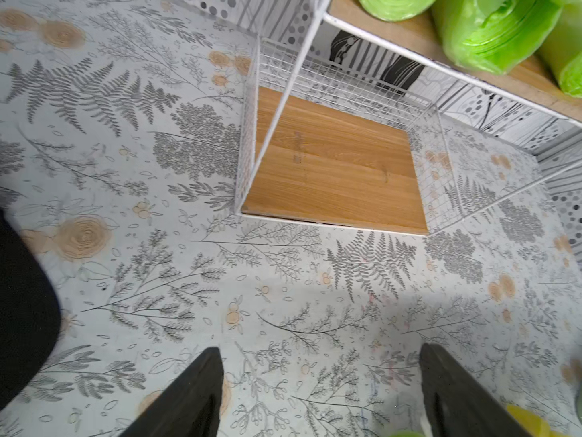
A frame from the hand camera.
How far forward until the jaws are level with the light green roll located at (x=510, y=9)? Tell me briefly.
About 9.6 cm along the axis.
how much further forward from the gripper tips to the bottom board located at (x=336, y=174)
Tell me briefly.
30.6 cm or so.
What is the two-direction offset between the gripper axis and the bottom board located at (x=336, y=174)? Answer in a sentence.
The in-plane displacement from the gripper axis to the bottom board located at (x=336, y=174) amounts to 2.6 cm to the right and 5.4 cm down.
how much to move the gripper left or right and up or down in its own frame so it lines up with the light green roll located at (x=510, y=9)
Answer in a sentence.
Shift 9.4 cm to the right and 10.7 cm up.
